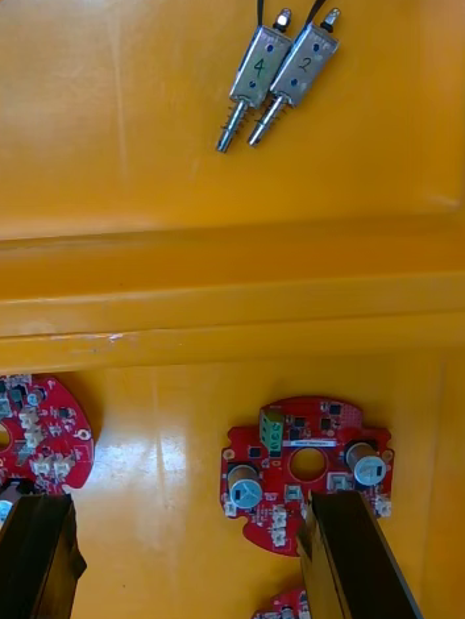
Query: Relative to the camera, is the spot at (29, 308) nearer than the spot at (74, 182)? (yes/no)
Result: Yes
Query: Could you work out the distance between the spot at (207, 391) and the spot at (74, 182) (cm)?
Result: Roughly 12.3 cm
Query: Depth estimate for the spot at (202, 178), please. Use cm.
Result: Roughly 22.7 cm
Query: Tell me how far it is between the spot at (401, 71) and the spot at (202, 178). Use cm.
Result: Roughly 9.6 cm
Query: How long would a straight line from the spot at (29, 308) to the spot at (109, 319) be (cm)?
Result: Roughly 2.8 cm
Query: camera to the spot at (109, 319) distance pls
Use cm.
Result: Roughly 18.2 cm
